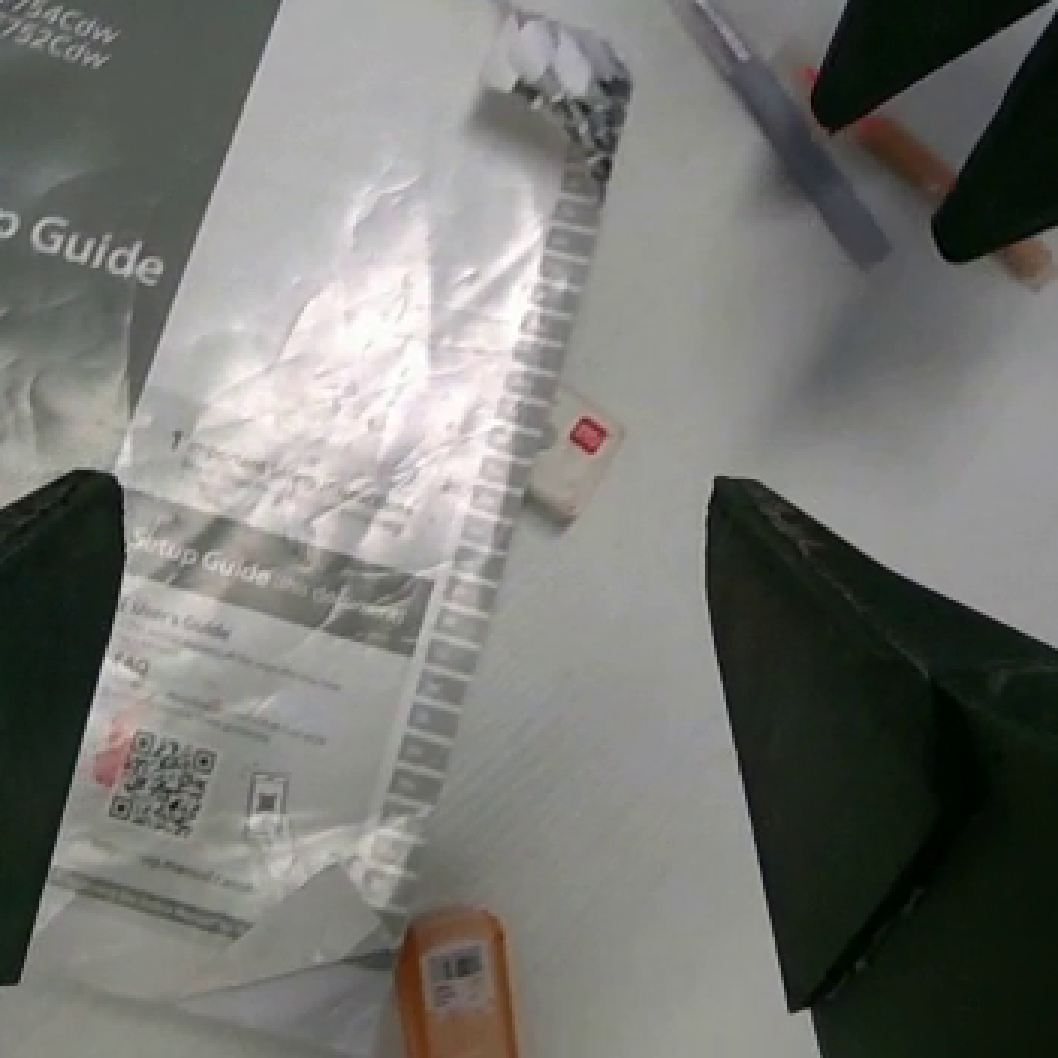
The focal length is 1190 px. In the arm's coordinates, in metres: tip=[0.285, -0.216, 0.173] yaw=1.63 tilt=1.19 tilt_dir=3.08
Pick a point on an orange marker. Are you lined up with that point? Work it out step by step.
Orange marker: pixel (456, 978)
Spot straight below the gripper: (263, 605)
Offset right in the image ~ 0.051 m
Offset up in the image ~ -0.086 m
Image right, in the arm's axes = (cos(yaw), sin(yaw)) = (cos(1.63), sin(1.63)) = (-0.059, 0.998)
Image up, in the arm's axes = (-sin(yaw), cos(yaw)) = (-0.998, -0.059)
Move = offset right * image right + offset up * image up = 0.051 * (-0.059, 0.998) + (-0.086) * (-0.998, -0.059) = (0.083, 0.056) m
Goal = tip + move = (0.285, -0.216) + (0.083, 0.056) = (0.368, -0.160) m
Distance to move = sqrt(0.083**2 + 0.056**2) = 0.100 m
Lined up (within 0.02 m)? 0.100 >= 0.02, so no
